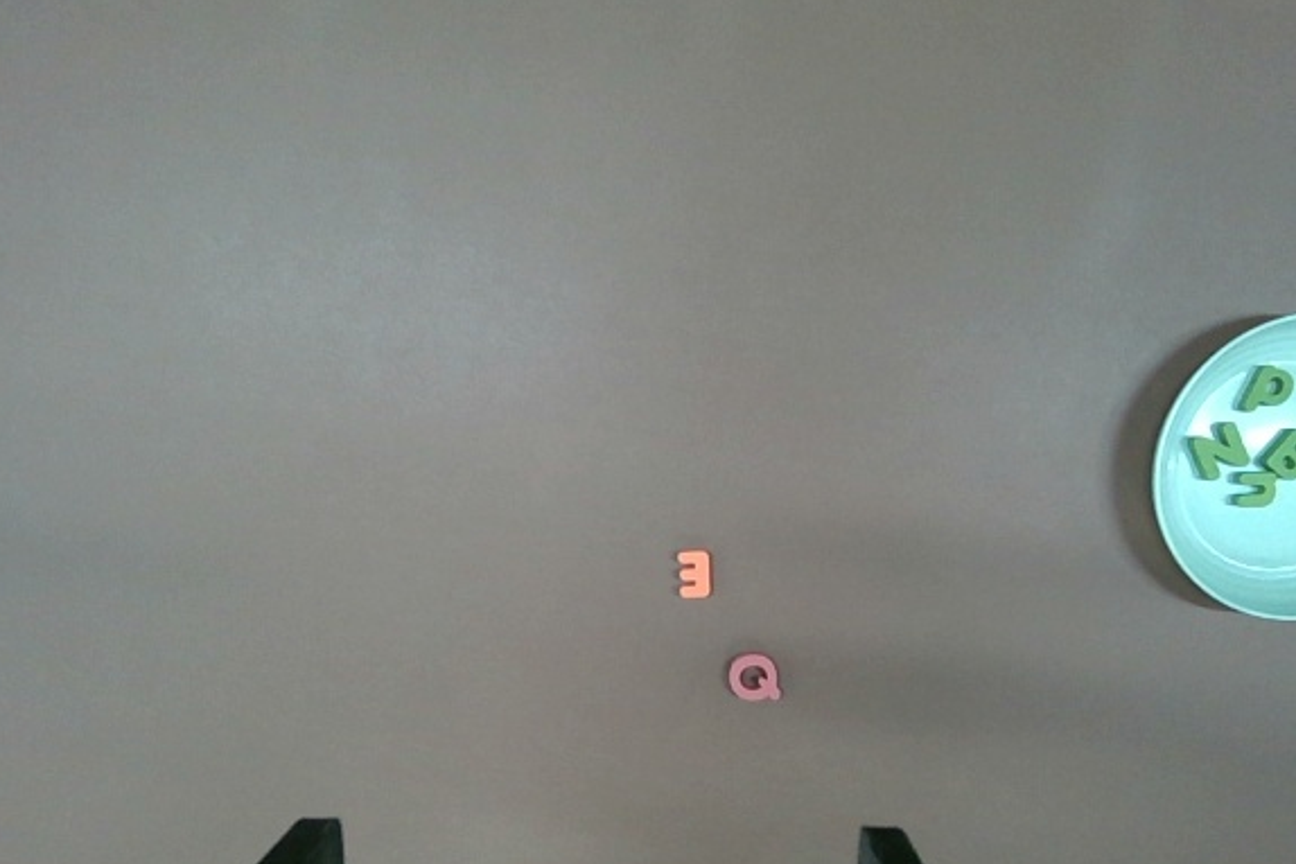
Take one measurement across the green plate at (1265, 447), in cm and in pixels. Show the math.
True size ≈ 18.7 cm
Opposite edges: (1262, 325), (1262, 614)
Size in pixels = 614 - 325 = 289 px
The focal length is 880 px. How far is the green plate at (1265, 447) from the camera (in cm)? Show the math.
Distance from the camera = focal length × true size / size in pixels = 880 × 18.7 / 289 = 56.9 cm
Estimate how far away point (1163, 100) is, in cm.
54.9
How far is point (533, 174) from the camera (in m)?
0.558
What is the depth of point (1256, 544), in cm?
58.3
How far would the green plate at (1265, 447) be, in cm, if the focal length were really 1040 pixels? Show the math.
Distance from the camera = focal length × true size / size in pixels = 1040 × 18.7 / 289 = 67.3 cm
